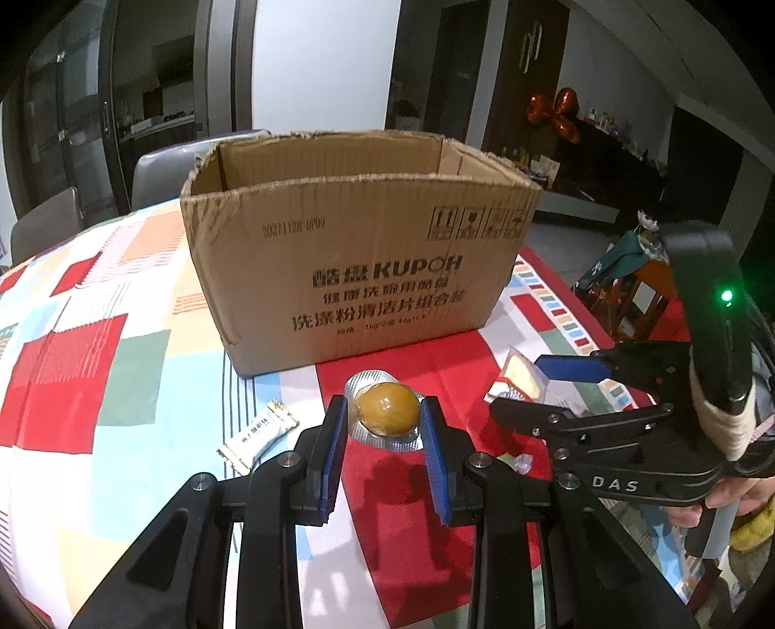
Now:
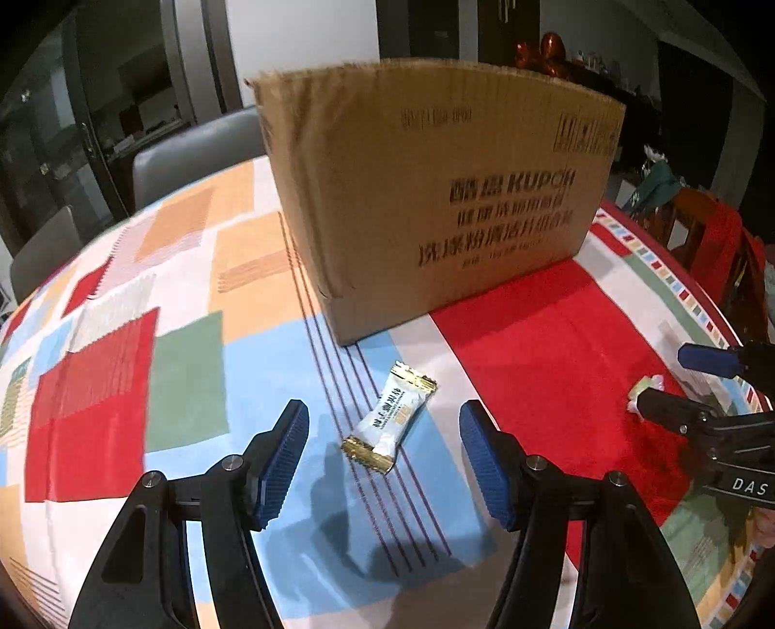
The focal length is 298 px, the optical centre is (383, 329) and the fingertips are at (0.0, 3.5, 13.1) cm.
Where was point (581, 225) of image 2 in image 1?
[481, 302]
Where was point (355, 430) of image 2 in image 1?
[229, 442]
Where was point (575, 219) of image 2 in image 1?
[470, 298]
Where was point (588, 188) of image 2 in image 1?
[485, 269]
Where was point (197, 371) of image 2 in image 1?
[144, 373]
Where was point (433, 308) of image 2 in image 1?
[319, 361]
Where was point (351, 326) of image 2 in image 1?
[246, 366]
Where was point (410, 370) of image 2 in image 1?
[281, 407]
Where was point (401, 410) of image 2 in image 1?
[264, 434]
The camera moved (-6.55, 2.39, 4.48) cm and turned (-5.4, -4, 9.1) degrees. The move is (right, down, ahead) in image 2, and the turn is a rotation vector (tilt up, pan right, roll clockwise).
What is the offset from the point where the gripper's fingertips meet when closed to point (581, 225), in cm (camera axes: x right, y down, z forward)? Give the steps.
Same point in image 1: (481, 302)
Lens distortion: too large to triangulate
Depth by eye ≈ 19.2 cm
Right of the camera ≈ 15.9 cm
Down from the camera ≈ -8.4 cm
Offset = (right, down, depth) - fingertips = (15.9, -8.4, 19.2) - (0.0, 3.5, 13.1) = (15.9, -11.9, 6.1) cm
Between the fingers? no
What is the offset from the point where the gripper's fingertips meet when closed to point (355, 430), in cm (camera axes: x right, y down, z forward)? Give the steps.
Same point in image 1: (229, 442)
Lens distortion: too large to triangulate
Depth by eye ≈ 14.1 cm
Right of the camera ≈ -1.4 cm
Down from the camera ≈ 5.0 cm
Offset = (right, down, depth) - fingertips = (-1.4, 5.0, 14.1) - (0.0, 3.5, 13.1) = (-1.4, 1.5, 1.0) cm
Between the fingers? maybe
